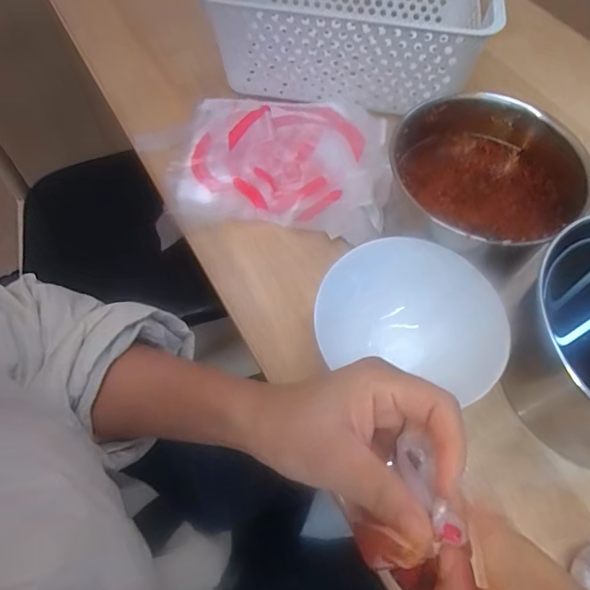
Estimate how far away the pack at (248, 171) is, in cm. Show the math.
Opposite edges: (137, 147), (391, 179)
Physical span ≈ 26.6 cm
Span in the image = √((391 - 137)² + (179 - 147)²) = 256 px
Focal length ≈ 450 px
Distance = focal length × physical span / span in the image = 450 × 26.6 / 256 = 46.8 cm
